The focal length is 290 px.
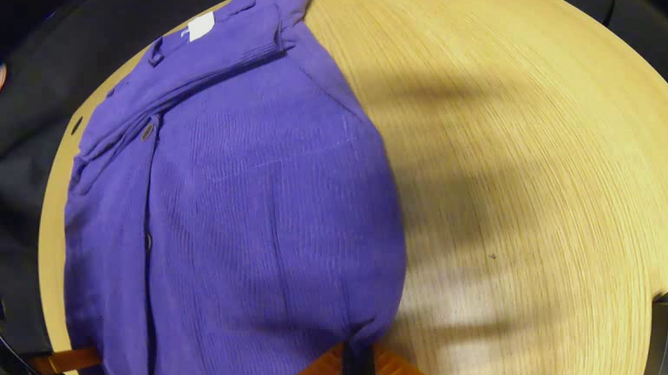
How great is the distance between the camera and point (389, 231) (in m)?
0.139

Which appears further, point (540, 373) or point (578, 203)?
point (578, 203)

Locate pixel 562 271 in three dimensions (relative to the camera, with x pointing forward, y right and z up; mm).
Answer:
(106, 124, -44)

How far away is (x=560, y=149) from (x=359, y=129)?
0.130 m

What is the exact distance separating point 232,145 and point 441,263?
160 millimetres

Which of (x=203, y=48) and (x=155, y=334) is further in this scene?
(x=203, y=48)

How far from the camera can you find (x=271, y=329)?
0.130 meters

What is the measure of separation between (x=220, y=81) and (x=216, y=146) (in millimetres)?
88

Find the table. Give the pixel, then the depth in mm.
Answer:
[555,164], 130 mm

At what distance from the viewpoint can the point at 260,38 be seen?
0.228 m

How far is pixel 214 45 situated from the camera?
261 millimetres

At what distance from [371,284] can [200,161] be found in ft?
0.509

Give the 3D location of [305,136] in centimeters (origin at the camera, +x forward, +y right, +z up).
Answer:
(17.5, -1.8, 3.8)

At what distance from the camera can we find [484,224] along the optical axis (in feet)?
0.426

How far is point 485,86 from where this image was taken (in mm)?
163

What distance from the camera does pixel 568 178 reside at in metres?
0.124

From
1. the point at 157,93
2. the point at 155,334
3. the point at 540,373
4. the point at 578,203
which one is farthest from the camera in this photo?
the point at 157,93

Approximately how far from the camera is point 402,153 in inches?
6.24
